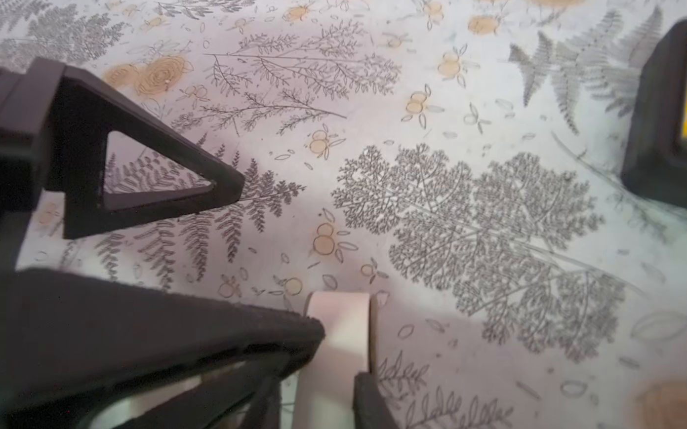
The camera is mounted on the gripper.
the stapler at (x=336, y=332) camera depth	4.4 in
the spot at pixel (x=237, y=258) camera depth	6.6 in
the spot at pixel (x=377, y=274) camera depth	6.1 in
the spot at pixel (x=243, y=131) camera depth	8.2 in
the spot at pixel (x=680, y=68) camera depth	6.2 in
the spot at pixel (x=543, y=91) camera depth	7.7 in
